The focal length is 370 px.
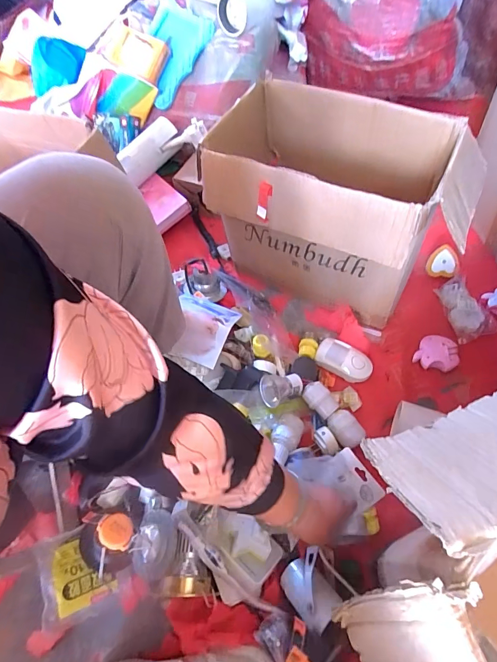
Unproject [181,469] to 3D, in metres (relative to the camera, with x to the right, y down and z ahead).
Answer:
(-0.056, 0.120, 0.321)

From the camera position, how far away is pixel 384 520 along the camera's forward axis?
549 mm

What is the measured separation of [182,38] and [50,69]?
0.35 m

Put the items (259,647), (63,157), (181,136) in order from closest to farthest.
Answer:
(63,157) → (259,647) → (181,136)

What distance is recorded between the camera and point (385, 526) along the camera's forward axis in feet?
1.79

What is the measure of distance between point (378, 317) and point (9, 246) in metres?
0.65

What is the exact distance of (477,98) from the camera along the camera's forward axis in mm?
1081

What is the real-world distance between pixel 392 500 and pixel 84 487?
507 mm

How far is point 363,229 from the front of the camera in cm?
52.5

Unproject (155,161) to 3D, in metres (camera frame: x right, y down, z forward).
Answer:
(-0.230, -0.428, 0.975)

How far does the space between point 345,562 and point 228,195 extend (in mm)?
603

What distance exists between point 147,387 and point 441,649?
273 millimetres

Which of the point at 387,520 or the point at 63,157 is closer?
the point at 63,157

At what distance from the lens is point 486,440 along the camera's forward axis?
336mm

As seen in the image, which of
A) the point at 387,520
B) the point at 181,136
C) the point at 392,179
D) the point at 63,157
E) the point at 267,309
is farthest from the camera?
the point at 181,136

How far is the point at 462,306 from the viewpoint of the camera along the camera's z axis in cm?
72.3

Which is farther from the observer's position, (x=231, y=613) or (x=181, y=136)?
(x=181, y=136)

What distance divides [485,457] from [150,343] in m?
0.31

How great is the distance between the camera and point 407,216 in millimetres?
477

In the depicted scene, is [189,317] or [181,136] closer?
[189,317]

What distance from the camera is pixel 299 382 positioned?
0.64 metres

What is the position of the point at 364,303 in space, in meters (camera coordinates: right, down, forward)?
(0.224, -0.051, 0.696)

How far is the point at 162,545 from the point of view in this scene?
53.6 centimetres
